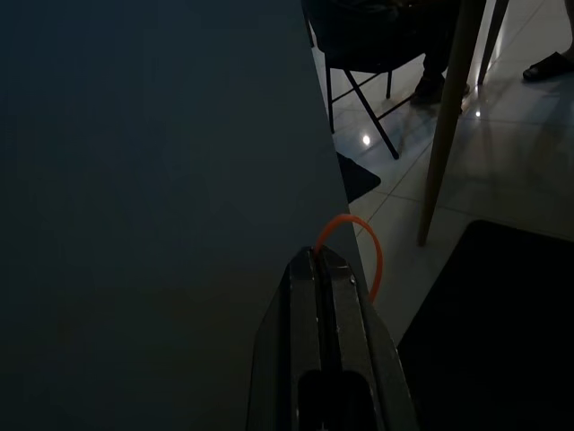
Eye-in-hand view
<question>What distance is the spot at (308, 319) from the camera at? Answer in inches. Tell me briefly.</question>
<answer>The spot at (308, 319) has a depth from the camera of 2.9 inches.</answer>
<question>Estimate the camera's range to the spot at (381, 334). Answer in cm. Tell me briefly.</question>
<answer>The camera is separated from the spot at (381, 334) by 7.8 centimeters.</answer>
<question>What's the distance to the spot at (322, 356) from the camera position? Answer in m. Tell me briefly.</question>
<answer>The range from the camera to the spot at (322, 356) is 0.071 meters.</answer>
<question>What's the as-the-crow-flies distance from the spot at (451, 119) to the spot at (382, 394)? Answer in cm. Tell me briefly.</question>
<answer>A string stretched from the spot at (451, 119) to the spot at (382, 394) would measure 87.9 centimeters.</answer>
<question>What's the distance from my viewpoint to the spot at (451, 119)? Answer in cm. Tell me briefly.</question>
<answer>Along the camera's viewing axis, the spot at (451, 119) is 82.4 centimeters out.</answer>
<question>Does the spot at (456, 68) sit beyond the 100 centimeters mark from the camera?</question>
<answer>no</answer>
